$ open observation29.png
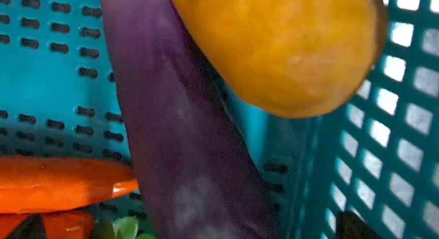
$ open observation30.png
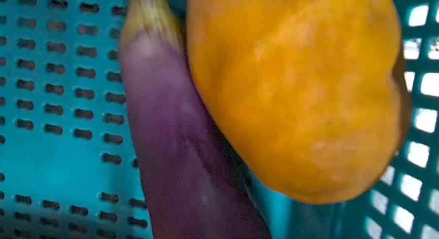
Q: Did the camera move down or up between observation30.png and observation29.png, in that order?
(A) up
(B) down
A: B
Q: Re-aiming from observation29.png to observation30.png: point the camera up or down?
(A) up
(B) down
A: A
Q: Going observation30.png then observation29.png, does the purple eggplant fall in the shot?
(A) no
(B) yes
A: A
